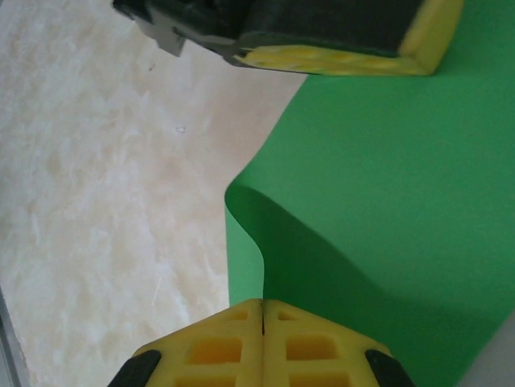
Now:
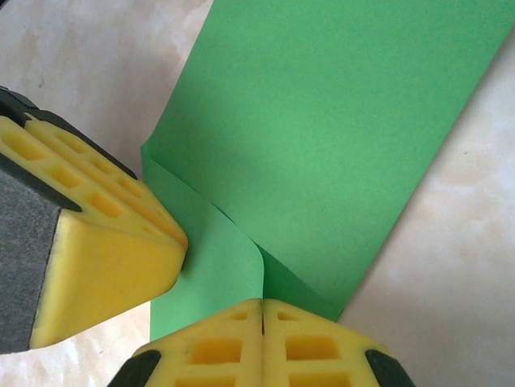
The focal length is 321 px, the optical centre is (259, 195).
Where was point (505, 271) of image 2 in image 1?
out of view
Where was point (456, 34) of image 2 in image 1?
out of view
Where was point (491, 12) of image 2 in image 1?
out of view
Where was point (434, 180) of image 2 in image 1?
out of view
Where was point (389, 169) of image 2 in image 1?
out of view
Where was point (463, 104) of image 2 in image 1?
out of view
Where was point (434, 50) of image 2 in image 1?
out of view
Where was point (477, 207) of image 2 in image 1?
out of view
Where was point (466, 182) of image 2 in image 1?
out of view
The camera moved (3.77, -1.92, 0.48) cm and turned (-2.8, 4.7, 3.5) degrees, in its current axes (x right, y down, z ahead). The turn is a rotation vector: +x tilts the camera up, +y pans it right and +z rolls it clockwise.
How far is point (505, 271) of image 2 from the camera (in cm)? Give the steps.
Match in image 1: out of view, so can't triangulate
Depth by eye ~ 7.2 cm
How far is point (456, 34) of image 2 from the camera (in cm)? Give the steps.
Match in image 1: out of view, so can't triangulate
Depth by eye ~ 8.3 cm
